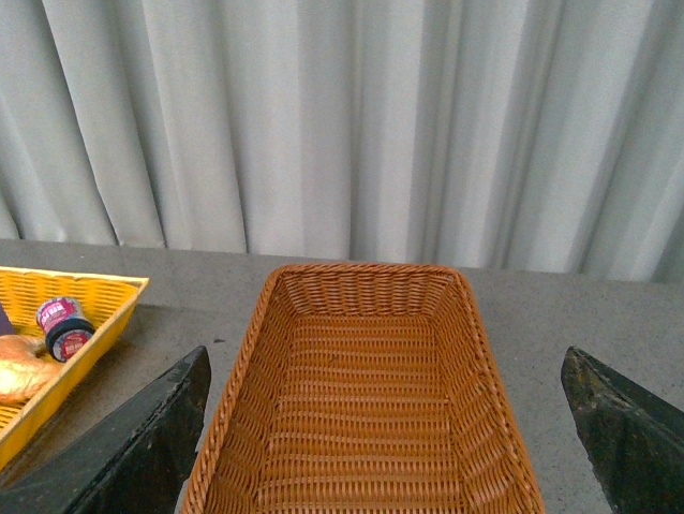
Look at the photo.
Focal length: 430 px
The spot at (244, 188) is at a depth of 67.8 cm.
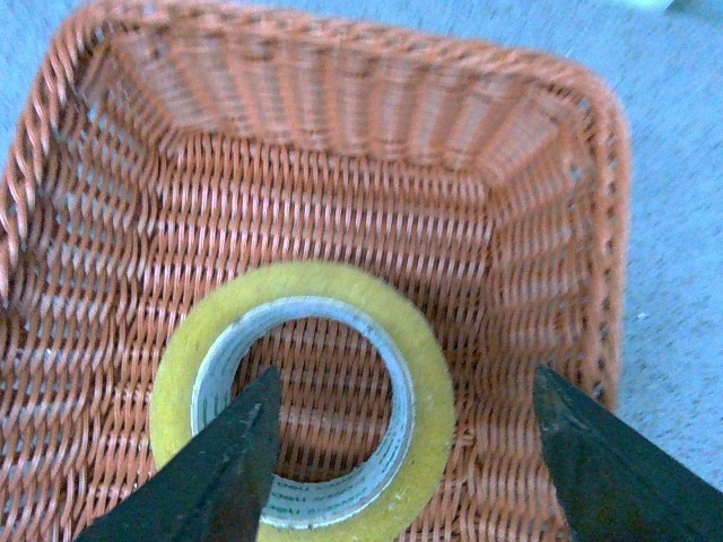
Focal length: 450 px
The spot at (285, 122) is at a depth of 22.9 cm.
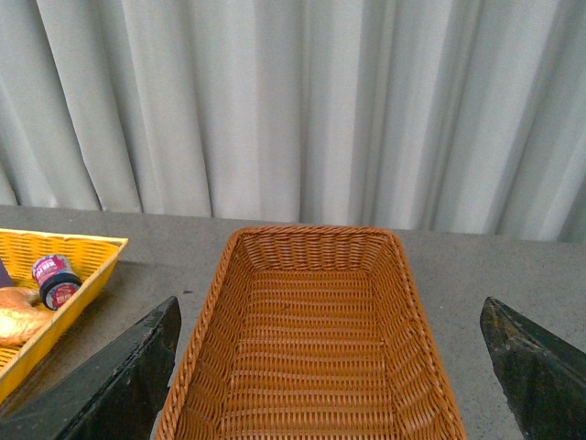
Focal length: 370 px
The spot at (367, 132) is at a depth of 61.4 cm.
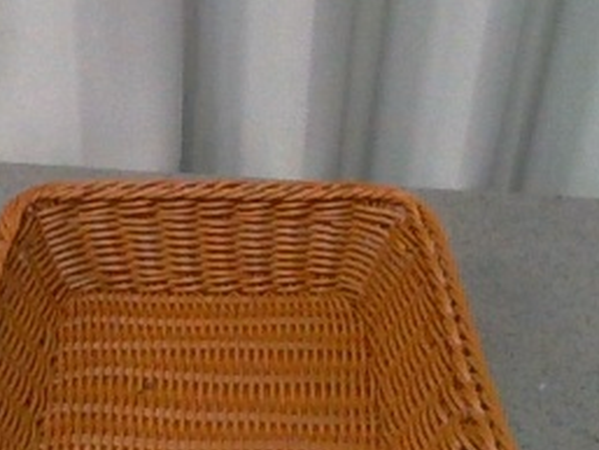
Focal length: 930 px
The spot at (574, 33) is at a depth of 67.3 cm.
